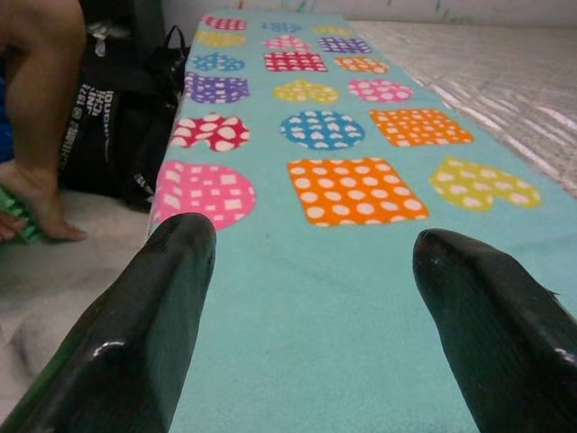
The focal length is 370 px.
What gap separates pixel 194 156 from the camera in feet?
1.56

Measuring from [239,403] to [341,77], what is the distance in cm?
69.6

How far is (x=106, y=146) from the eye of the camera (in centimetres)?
98.1

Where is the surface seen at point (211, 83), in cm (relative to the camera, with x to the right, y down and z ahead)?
(-15.3, -25.0, 69.9)

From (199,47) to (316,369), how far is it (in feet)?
2.72

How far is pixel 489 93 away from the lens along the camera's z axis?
0.76 meters

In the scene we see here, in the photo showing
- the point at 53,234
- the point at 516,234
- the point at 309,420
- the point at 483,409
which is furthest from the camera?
the point at 53,234

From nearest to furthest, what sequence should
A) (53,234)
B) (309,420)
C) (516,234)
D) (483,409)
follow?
(483,409)
(309,420)
(516,234)
(53,234)

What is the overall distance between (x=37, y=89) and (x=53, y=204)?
262 mm

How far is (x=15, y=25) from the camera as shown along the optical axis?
660mm

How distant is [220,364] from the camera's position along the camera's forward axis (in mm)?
248

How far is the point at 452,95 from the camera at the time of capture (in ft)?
2.41

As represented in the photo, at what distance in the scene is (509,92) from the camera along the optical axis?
0.77m

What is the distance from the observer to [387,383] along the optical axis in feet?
0.80

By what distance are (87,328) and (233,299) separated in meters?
0.24

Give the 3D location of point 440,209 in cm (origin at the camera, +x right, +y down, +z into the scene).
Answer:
(16.6, -0.6, 41.1)

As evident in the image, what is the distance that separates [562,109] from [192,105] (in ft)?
2.24

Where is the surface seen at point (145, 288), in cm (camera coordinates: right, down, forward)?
(-2.6, 1.3, 6.5)

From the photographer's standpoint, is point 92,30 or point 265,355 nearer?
point 265,355

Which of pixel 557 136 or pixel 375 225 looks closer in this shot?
pixel 375 225

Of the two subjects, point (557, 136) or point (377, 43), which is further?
point (377, 43)

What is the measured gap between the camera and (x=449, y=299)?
3.24 inches

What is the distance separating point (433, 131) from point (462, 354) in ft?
1.84
